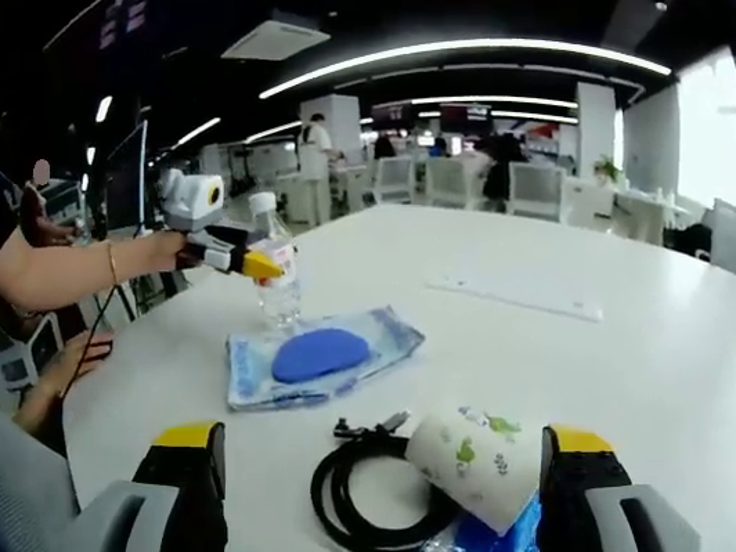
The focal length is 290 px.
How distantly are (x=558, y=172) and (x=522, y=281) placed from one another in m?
1.86

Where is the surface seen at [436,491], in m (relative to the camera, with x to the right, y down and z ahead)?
(0.049, 0.154, 0.164)

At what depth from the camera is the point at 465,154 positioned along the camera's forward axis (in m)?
2.34

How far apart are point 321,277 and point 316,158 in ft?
10.32

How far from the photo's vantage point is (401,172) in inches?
117.98

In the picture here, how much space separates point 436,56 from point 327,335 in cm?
536.4

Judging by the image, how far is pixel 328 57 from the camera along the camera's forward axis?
3651 millimetres

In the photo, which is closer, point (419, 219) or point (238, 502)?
point (238, 502)

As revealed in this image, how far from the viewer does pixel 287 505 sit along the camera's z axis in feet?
0.53

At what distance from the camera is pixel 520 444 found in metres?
0.12

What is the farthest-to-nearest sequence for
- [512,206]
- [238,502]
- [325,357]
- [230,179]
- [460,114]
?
[230,179] → [460,114] → [512,206] → [325,357] → [238,502]

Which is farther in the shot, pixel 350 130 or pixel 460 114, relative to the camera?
pixel 350 130

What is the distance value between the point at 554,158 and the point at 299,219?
16.016 ft

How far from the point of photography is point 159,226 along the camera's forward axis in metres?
0.61

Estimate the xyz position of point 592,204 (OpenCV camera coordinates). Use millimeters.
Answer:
(2259, -787, 2263)

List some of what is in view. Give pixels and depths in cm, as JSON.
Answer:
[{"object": "wipes pack", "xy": [316, 354], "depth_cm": 31.3}, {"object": "tipped cup", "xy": [479, 462], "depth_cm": 12.3}]

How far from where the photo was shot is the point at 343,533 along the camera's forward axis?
13.7cm

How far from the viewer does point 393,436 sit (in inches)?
8.07
